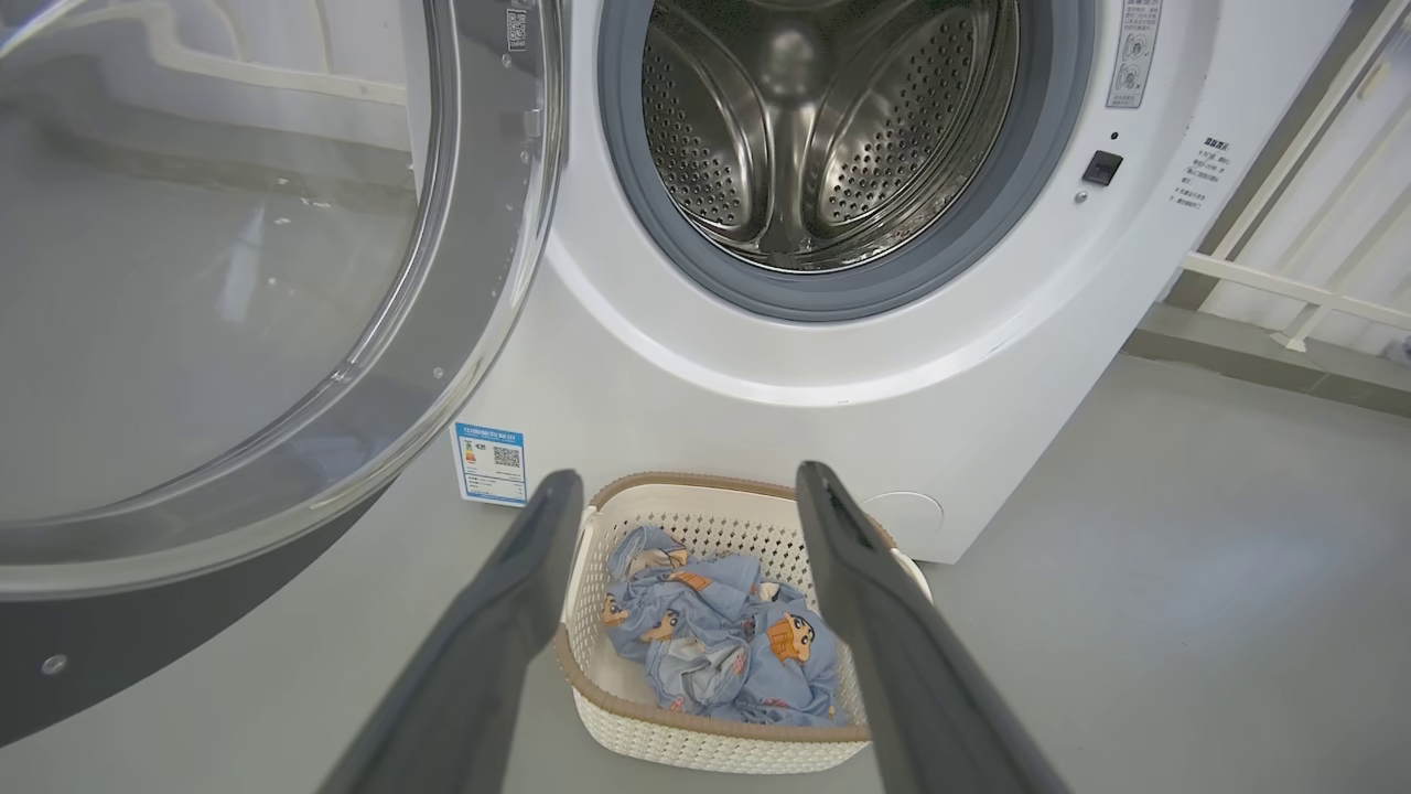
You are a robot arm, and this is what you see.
(1) Please work out how wide the blue label sticker is.
1) 14.8 centimetres 2) 6.8 centimetres 3) 10.0 centimetres
Solution: 2
(2) depth of the blue label sticker
1) 53.7 centimetres 2) 96.8 centimetres
Solution: 1
